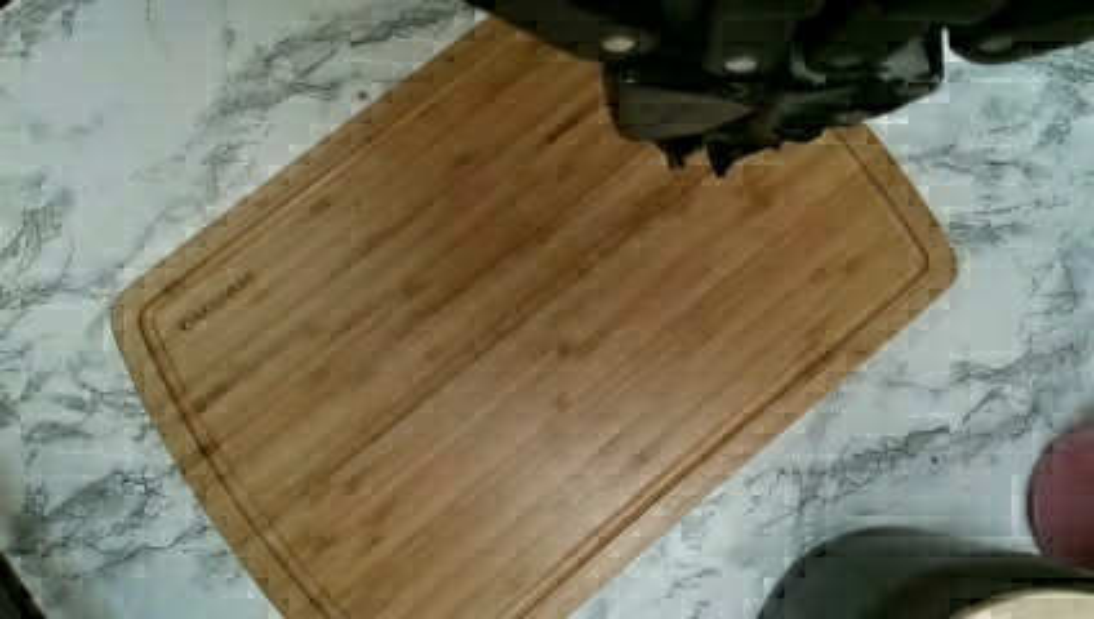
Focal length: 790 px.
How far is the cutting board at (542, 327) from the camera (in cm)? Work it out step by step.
Actual size ≈ 29.8 cm
Edge pixels: (374, 104), (682, 514)
Size in the image = √((682 - 374)² + (514 - 104)²) = 513 px
Depth = focal length × actual size / size in the image = 790 × 29.8 / 513 = 45.9 cm
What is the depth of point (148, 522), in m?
0.438
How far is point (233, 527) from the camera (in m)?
0.433
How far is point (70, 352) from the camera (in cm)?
45.9
